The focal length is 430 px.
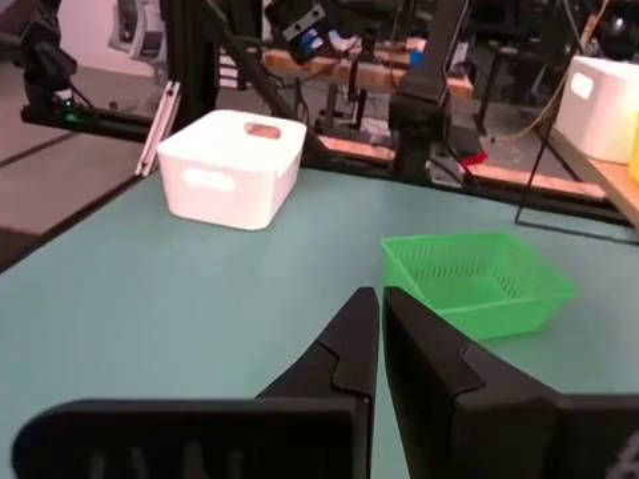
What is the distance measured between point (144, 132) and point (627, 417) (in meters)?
0.78

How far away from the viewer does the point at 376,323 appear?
83 millimetres

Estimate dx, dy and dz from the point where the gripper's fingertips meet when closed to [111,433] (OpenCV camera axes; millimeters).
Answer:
(-34, -3, -72)

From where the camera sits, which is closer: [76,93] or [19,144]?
[76,93]

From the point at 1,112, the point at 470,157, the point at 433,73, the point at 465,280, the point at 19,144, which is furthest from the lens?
the point at 1,112

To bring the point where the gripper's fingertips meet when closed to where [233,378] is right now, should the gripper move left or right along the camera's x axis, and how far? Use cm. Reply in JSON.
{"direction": "left", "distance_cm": 8.1}

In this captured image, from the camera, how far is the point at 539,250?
542 millimetres

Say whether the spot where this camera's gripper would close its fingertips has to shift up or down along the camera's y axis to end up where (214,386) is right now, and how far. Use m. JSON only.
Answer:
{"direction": "down", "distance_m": 0.089}

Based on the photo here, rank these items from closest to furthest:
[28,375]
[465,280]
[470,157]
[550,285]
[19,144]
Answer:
[28,375] → [550,285] → [465,280] → [470,157] → [19,144]

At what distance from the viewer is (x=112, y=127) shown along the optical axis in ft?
2.42

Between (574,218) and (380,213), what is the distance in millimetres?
306

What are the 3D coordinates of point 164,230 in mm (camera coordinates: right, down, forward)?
(-170, -10, 492)

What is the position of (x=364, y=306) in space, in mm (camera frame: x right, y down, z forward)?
(10, 14, 93)

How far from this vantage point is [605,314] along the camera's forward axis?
17.29 inches

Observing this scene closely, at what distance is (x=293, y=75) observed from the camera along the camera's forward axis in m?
1.66

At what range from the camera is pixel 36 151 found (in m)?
2.73

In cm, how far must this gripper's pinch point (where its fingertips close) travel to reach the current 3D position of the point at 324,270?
35.1

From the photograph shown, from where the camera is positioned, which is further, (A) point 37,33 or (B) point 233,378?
(A) point 37,33

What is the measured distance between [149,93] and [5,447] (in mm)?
3660

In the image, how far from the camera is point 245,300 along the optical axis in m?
0.41

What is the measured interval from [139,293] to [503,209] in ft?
1.65

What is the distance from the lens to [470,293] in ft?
1.47

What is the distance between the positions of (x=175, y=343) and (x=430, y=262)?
254mm

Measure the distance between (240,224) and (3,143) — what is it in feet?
9.79

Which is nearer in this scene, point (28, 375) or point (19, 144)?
point (28, 375)

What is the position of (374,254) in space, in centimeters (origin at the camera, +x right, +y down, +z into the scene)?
(6.3, 1.7, 49.4)

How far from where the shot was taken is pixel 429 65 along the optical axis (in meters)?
0.60
